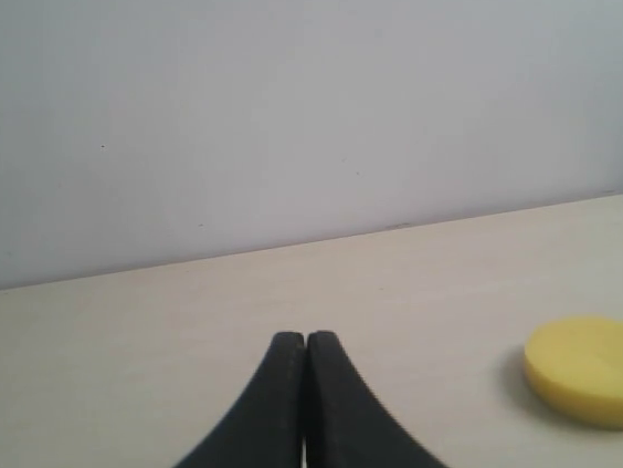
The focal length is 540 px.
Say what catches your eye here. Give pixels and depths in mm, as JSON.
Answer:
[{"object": "flat yellow disc", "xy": [593, 370], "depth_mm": 387}]

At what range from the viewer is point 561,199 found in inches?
29.89

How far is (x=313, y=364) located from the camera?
9.9cm

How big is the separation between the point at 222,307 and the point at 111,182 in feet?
0.747

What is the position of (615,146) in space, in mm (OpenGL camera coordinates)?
(406, 117, -739)

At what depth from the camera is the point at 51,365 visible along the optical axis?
19.95 inches

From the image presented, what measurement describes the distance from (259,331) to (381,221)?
0.284 m

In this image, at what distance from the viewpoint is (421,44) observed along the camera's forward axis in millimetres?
647

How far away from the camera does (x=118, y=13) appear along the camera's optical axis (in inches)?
23.19

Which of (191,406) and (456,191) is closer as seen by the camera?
(191,406)

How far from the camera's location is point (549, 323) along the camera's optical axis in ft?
1.421

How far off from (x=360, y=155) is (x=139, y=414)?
40.8 cm

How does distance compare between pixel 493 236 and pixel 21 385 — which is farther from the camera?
pixel 493 236

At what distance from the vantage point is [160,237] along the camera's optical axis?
704 mm

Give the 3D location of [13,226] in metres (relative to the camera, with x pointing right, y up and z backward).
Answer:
(-0.364, 0.010, -0.666)

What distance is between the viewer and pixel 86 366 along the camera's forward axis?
0.499 m

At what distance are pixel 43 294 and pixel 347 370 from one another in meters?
0.635

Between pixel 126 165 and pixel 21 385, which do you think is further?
pixel 126 165
